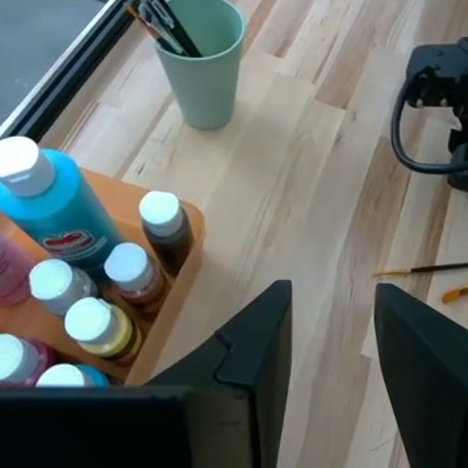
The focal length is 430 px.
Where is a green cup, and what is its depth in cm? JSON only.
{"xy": [203, 75], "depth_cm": 36.8}
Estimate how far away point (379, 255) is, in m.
0.402
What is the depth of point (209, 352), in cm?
6.9
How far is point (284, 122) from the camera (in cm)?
45.8
